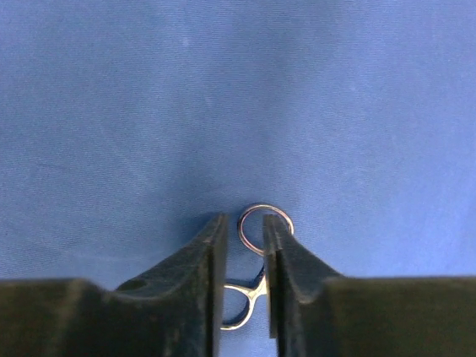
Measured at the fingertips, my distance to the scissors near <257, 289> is 0.039 m.
